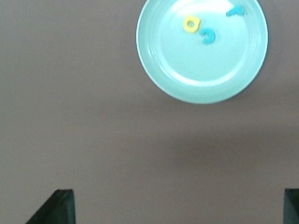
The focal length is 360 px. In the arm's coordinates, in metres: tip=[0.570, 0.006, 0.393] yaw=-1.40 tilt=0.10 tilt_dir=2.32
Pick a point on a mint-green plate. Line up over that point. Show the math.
Mint-green plate: pixel (183, 80)
Going straight down, the gripper lands at: (218, 65)
Error right in the image: about -0.057 m
Error up in the image: about -0.022 m
Image right, in the arm's axes = (cos(yaw), sin(yaw)) = (cos(-1.40), sin(-1.40)) = (0.170, -0.985)
Image up, in the arm's axes = (-sin(yaw), cos(yaw)) = (0.985, 0.170)
Move = error right * image right + error up * image up = -0.057 * (0.170, -0.985) + (-0.022) * (0.985, 0.170) = (-0.031, 0.052) m
Goal = tip + move = (0.570, 0.006) + (-0.031, 0.052) = (0.539, 0.058) m
Distance to move = sqrt((-0.031)^2 + 0.052^2) = 0.061 m
Already lined up (within 0.02 m)? 0.061 >= 0.02, so no
